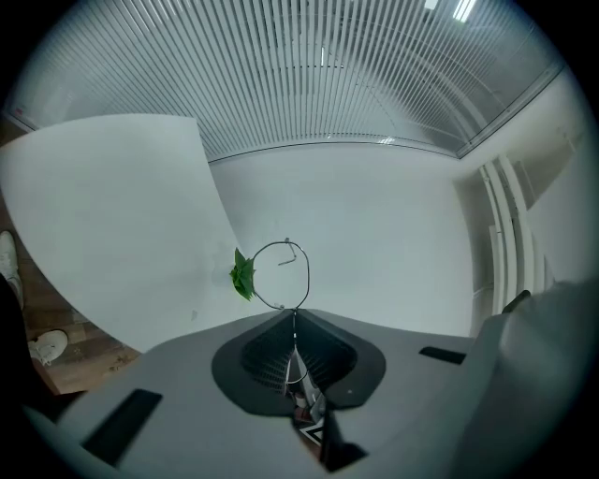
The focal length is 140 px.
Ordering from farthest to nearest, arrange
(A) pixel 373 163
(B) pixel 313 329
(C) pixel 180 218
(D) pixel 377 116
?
(A) pixel 373 163, (D) pixel 377 116, (C) pixel 180 218, (B) pixel 313 329

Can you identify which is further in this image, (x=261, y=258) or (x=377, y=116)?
(x=261, y=258)

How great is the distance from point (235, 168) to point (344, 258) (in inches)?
28.84

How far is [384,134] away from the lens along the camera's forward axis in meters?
0.562

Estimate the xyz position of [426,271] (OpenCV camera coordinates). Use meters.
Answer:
(0.869, 0.232, 0.764)

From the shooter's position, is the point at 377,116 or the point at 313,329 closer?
the point at 313,329

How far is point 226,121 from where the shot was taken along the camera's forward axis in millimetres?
415

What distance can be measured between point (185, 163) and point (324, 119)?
55.0cm

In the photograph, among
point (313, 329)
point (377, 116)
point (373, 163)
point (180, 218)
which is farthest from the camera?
point (373, 163)

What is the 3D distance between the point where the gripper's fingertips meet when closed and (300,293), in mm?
720

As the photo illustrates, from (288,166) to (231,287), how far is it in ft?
2.026

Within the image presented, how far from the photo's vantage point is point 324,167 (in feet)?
2.124

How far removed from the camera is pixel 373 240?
74.2 centimetres

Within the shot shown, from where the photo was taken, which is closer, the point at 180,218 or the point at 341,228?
the point at 180,218

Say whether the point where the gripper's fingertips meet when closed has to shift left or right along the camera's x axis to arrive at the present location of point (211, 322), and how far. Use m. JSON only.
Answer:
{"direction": "left", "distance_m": 0.309}

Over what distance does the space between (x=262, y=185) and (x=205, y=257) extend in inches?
16.52

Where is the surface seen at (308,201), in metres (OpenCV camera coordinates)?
(0.044, -0.183, 0.693)

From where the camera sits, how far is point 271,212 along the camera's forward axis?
0.701 meters

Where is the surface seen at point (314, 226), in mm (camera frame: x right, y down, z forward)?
(75, -58, 724)

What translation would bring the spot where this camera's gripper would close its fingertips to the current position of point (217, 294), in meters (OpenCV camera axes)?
(-0.311, 0.155, 0.351)

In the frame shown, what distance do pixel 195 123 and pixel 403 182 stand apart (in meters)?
1.035

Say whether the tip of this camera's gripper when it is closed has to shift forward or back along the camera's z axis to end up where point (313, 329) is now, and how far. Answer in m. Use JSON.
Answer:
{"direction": "back", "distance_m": 0.029}

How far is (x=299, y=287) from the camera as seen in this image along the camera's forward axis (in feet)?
2.541

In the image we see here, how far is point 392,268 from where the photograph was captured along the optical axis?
75.9cm

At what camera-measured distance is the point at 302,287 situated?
775mm

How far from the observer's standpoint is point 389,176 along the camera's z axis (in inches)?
26.36

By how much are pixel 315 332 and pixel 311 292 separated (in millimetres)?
738
